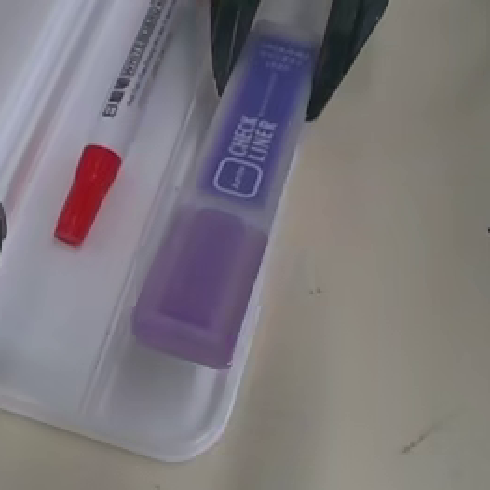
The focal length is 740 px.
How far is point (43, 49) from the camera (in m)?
0.257
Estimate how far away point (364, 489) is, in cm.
20.9
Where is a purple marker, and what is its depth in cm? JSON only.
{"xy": [189, 313], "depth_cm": 19.8}
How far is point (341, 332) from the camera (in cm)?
22.8
